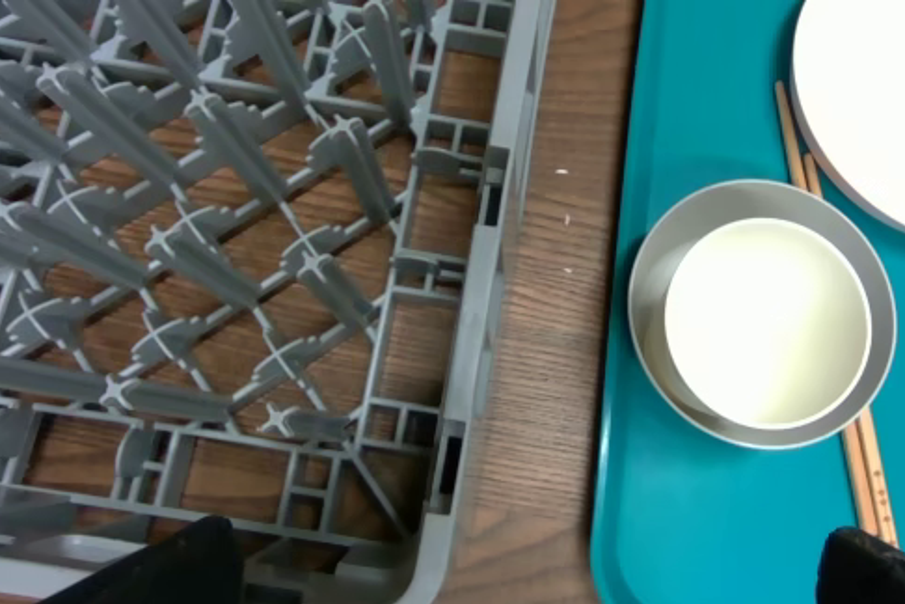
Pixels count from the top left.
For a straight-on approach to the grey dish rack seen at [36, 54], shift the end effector 9in to the left and 3in up.
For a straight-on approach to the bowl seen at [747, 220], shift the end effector 3in to the right and 1in up.
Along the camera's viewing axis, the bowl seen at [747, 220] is 9in out.
